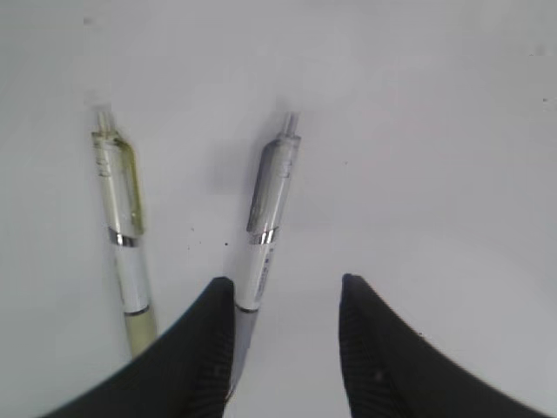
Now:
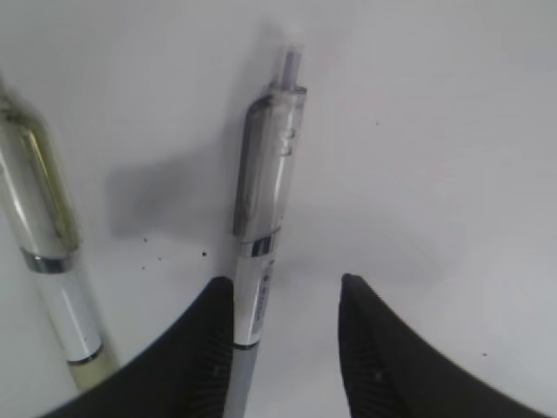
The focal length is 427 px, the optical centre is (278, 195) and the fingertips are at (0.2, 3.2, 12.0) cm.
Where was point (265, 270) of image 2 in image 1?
[267, 255]
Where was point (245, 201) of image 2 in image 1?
[257, 207]
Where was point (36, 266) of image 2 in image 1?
[116, 240]
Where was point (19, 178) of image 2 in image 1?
[116, 182]
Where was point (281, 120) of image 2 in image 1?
[284, 155]
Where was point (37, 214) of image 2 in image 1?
[123, 206]
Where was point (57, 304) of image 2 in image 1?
[124, 269]
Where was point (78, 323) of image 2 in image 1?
[136, 285]
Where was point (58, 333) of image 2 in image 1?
[122, 291]
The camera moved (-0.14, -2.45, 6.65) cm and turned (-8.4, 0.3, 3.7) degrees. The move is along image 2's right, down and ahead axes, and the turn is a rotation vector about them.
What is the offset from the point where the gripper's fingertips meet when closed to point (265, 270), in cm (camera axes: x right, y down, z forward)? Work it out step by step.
Same point in image 1: (267, 255)
Lens distortion: small
Corrected for the turn = (267, 255) rotated by (8.4, -0.3, -3.7) degrees = (267, 193)
Parallax in y = 193 − 270 = -77 px
Pixels from centre = 193 − 195 = -2 px
Depth = (focal length × move down − pixels from centre × move ahead) ÷ parallax = (427 × (-2.45) − (-2) × 6.65) ÷ (-77) = (-1046.15 − (-13.3)) ÷ (-77) = -1032.85 ÷ (-77) = 13.4 cm
Right of the camera = (x − centre x) × depth ÷ focal length = (265 − 278) × 13.4 ÷ 427 = -0.4 cm
Down from the camera = (y − centre y) × depth ÷ focal length = (270 − 195) × 13.4 ÷ 427 = 2.4 cm
From the fingertips = (right, down, depth) − fingertips = (-0.4, 2.4, 13.4) − (0.2, 3.2, 12.0) = (-0.6, -0.8, 1.4) cm
Between the fingers? no
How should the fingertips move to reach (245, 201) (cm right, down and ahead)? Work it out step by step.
Same point in image 1: (257, 207)
Lens distortion: small
Corrected for the turn = (257, 207) rotated by (8.4, -0.3, -3.7) degrees = (253, 146)
Parallax in y = 146 − 201 = -55 px
Pixels from centre = 146 − 195 = -49 px
Depth = (focal length × move down − pixels from centre × move ahead) ÷ parallax = (427 × (-2.45) − (-49) × 6.65) ÷ (-55) = (-1046.15 − (-325.85)) ÷ (-55) = -720.3 ÷ (-55) = 13.1 cm
Right of the camera = (x − centre x) × depth ÷ focal length = (245 − 278) × 13.1 ÷ 427 = -1.0 cm
Down from the camera = (y − centre y) × depth ÷ focal length = (201 − 195) × 13.1 ÷ 427 = 0.2 cm
From the fingertips = (right, down, depth) − fingertips = (-1.0, 0.2, 13.1) − (0.2, 3.2, 12.0) = (-1.2, -3.0, 1.1) cm
Between the fingers? no
